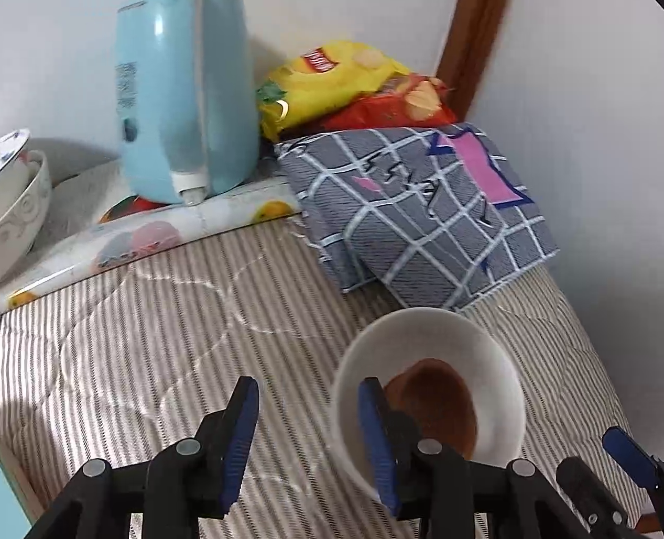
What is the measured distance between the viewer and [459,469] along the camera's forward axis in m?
0.06

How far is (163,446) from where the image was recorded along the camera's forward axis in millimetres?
163

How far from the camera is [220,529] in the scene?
0.14m

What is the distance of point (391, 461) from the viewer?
7.1cm

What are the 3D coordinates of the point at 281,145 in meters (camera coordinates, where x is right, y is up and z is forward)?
(-0.041, 0.108, 0.261)

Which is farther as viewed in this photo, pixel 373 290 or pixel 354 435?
pixel 373 290

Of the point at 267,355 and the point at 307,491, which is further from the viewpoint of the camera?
the point at 267,355

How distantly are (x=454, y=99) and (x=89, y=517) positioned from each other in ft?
2.09

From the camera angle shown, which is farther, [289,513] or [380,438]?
[289,513]

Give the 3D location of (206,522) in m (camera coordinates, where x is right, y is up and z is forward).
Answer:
(-0.074, -0.151, 0.139)

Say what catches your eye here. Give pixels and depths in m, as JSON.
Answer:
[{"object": "blue kettle", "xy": [188, 92], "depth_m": 0.160}]

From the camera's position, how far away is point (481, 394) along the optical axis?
7.16 inches

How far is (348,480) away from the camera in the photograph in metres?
0.17

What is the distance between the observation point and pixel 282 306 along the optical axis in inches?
9.47

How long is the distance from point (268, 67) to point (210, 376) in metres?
0.37

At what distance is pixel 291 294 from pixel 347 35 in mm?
372

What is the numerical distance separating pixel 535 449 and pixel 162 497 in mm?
276

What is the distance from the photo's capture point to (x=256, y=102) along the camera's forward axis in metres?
0.29
